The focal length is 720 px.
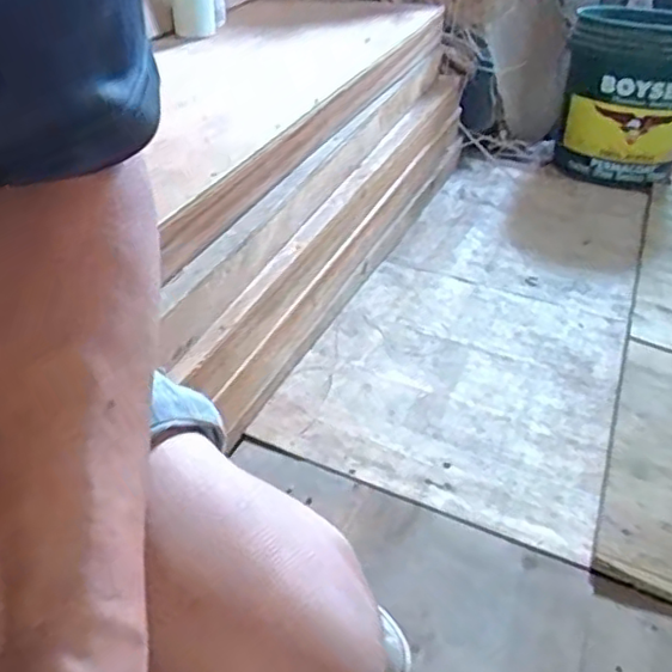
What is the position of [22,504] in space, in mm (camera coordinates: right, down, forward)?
(-95, 51, 214)

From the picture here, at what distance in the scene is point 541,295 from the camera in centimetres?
119.9

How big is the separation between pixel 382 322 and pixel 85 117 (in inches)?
33.79

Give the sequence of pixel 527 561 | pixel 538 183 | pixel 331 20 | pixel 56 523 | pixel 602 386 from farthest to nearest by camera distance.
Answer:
pixel 538 183 > pixel 331 20 > pixel 602 386 > pixel 527 561 > pixel 56 523

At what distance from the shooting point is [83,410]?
218mm

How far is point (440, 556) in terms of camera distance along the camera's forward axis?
0.737 m

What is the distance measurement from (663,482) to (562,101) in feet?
3.736

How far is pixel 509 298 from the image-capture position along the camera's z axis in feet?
3.831

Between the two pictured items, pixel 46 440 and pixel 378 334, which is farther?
pixel 378 334

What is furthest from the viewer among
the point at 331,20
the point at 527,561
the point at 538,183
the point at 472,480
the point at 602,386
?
the point at 538,183

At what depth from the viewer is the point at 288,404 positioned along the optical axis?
34.75 inches

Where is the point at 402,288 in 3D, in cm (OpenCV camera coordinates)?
(10.7, -7.8, 119.0)

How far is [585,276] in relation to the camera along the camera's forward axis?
125.7cm

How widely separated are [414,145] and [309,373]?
56.6 centimetres

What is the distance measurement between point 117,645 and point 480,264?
3.661 feet

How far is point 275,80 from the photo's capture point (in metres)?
1.442

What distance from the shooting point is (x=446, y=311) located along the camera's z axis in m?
1.117

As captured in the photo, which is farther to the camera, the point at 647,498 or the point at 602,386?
the point at 602,386

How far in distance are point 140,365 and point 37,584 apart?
0.071 meters

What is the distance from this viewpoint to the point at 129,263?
0.239 metres

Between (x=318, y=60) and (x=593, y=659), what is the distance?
108.9cm

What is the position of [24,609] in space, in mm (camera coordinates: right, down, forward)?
(-89, 78, 204)

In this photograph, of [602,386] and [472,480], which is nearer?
[472,480]
